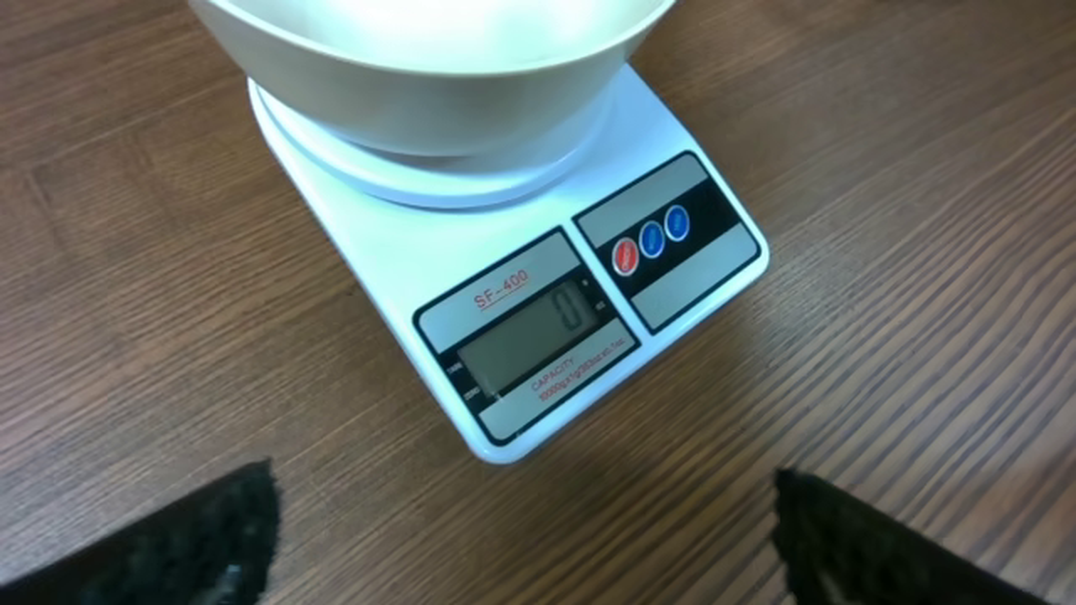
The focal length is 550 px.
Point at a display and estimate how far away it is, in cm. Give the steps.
Position in the image: (555, 318)
Endpoints: (473, 374), (584, 299)
Apparent size = √((584 - 473)² + (374 - 299)²) = 134 px
True size ≈ 5.1 cm
Distance from the camera = focal length · true size / apparent size = 550 · 5.1 / 134 = 20.9 cm
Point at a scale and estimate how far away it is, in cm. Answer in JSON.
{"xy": [547, 254], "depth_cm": 20.8}
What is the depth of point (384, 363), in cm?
20.6
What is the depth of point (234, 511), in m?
0.082
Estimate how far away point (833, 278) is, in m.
0.258
